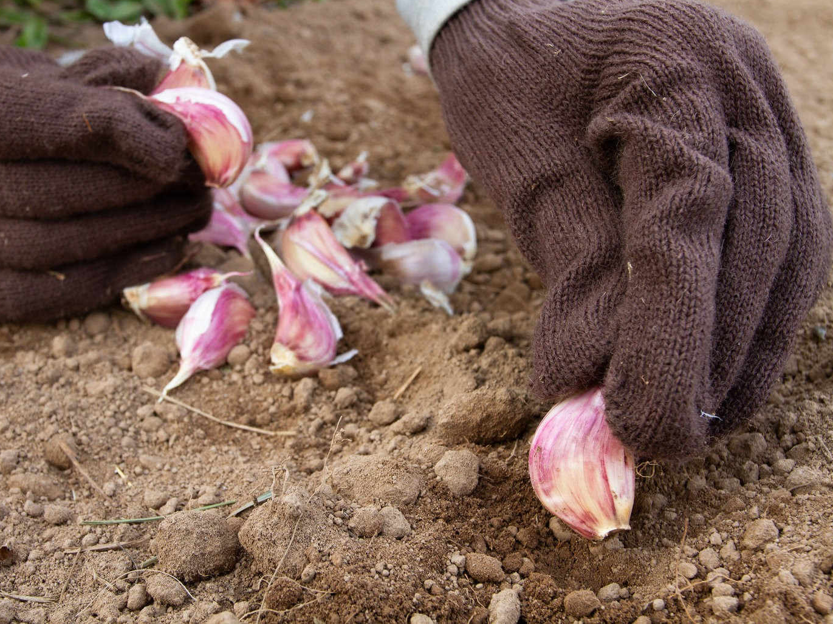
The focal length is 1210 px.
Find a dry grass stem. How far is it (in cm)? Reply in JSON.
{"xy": [219, 419], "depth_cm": 38.2}
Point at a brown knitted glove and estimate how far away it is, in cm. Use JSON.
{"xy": [644, 198], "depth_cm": 31.5}
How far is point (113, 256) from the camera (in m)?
0.421
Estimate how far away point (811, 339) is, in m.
0.364
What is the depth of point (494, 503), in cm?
33.5
